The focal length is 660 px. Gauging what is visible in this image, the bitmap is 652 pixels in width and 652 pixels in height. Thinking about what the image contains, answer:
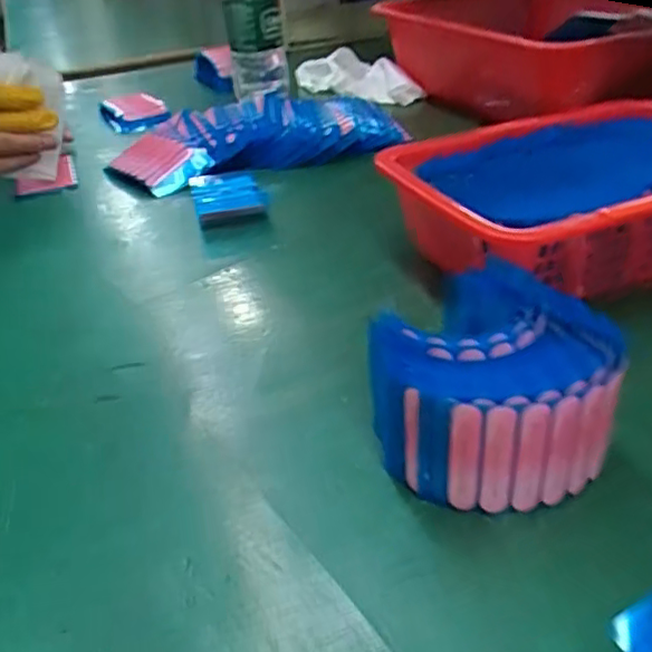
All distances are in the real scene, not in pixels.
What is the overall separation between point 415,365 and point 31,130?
1.563 feet

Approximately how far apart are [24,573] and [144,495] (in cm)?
5.2

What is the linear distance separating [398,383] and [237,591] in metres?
0.093

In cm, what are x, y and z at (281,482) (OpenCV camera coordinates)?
(-1.9, 6.6, 27.6)

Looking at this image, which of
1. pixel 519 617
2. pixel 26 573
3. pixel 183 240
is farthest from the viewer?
pixel 183 240

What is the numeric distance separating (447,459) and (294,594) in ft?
0.239

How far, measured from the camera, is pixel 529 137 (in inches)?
17.83

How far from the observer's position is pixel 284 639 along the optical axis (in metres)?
0.216

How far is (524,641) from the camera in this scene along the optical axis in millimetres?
213

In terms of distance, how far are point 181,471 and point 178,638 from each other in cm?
7.7

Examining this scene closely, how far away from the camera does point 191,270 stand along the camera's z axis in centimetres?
44.1

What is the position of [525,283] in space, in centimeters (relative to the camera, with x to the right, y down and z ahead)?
(8.6, -1.8, 28.2)

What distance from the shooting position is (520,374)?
0.790 ft

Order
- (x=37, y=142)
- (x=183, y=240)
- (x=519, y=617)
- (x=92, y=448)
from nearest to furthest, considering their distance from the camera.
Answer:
1. (x=519, y=617)
2. (x=92, y=448)
3. (x=183, y=240)
4. (x=37, y=142)

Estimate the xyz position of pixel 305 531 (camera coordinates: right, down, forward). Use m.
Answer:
(-0.008, 0.080, 0.254)

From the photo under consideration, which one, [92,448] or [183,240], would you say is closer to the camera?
[92,448]

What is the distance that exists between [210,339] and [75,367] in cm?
7.5

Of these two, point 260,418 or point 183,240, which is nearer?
point 260,418

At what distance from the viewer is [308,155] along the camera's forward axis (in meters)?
0.627

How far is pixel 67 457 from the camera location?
30.3cm

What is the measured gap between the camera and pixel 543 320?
10.14 inches

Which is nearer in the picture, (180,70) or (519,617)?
(519,617)

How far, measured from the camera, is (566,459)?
241 mm
